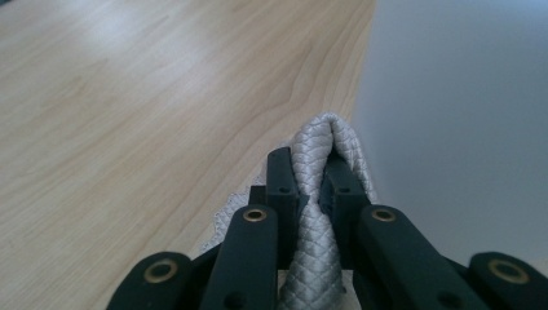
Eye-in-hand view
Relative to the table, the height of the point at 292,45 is 0.00 metres.
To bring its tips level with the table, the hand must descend 0.04 metres.
